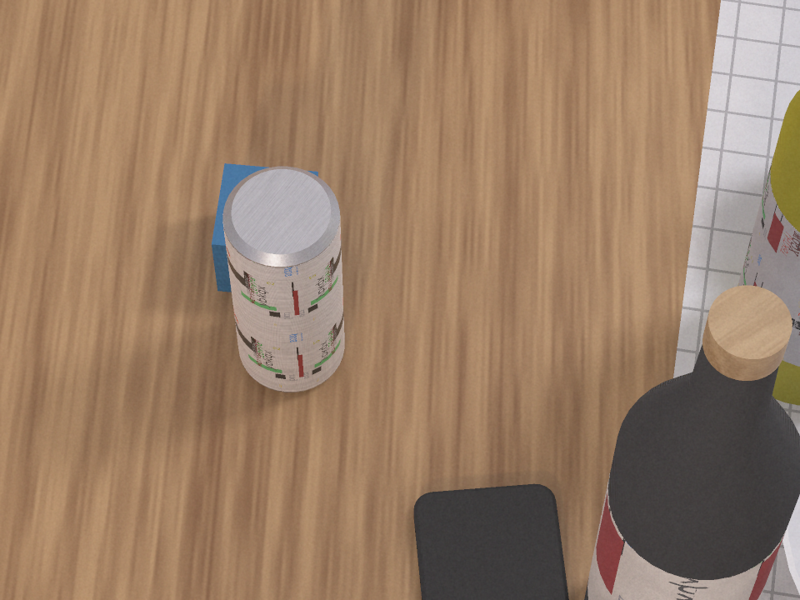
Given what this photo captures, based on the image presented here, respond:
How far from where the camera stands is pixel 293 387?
113.1 cm

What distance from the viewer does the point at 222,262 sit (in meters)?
1.14

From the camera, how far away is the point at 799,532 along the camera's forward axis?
1066 millimetres

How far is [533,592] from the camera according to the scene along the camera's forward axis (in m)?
1.08

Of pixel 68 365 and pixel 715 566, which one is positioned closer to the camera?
pixel 715 566

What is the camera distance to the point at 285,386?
1129 millimetres

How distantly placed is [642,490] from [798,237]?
172 millimetres

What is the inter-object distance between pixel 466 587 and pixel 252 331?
158 millimetres

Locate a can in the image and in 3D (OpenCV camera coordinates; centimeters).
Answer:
(286, 277), at (-5.1, -1.0, 103.4)

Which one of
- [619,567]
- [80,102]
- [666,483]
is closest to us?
[666,483]

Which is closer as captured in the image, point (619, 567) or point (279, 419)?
point (619, 567)

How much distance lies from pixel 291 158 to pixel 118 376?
0.502 ft

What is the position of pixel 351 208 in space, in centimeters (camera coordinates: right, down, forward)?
(-2.5, -4.7, 119.1)

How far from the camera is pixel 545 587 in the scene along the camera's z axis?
108.2cm

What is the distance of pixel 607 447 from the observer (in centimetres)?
112.6

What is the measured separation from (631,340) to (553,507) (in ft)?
0.34

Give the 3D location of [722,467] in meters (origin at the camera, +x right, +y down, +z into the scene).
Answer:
(0.123, 0.064, 0.875)

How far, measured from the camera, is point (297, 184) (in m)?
1.04
